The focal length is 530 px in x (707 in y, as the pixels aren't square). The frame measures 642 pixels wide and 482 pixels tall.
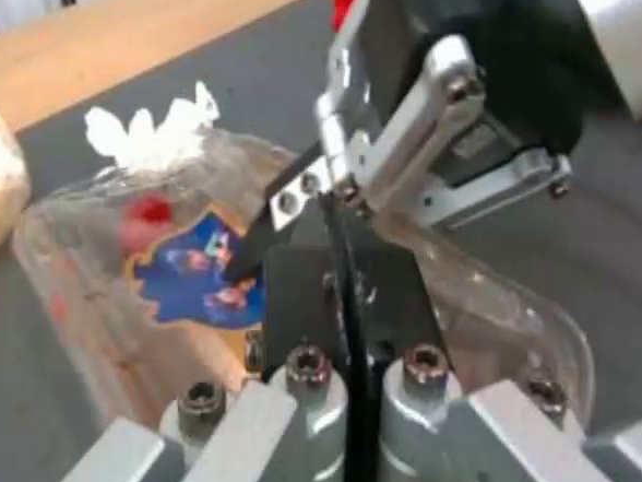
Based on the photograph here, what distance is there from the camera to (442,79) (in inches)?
4.17

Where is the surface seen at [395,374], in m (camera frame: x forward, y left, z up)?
(0.095, -0.013, -0.018)

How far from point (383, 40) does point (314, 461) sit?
6.9 cm

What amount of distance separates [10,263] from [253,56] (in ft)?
0.70

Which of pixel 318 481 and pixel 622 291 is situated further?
pixel 622 291

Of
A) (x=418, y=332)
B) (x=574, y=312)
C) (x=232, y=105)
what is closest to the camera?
(x=418, y=332)

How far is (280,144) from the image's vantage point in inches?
11.83

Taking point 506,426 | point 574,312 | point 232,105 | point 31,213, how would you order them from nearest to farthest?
point 506,426 → point 574,312 → point 31,213 → point 232,105

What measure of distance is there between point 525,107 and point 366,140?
1.62 inches

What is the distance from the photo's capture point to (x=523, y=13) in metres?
0.11

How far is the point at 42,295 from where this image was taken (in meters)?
0.23

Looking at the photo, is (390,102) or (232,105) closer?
(390,102)

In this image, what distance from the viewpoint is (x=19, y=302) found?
23.1 cm

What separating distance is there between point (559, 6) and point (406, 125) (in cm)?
3.5

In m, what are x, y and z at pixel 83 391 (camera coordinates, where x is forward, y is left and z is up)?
(0.194, 0.090, -0.043)

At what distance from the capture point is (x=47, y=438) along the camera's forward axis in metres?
0.18

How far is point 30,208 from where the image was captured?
0.875 feet

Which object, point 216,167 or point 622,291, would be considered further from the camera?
point 216,167

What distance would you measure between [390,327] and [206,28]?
1.343 ft

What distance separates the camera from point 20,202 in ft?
0.85

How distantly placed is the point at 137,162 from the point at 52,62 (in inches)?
10.06

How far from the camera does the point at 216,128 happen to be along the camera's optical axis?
0.966 ft

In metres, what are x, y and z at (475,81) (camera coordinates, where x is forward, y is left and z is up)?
(0.107, -0.030, 0.024)
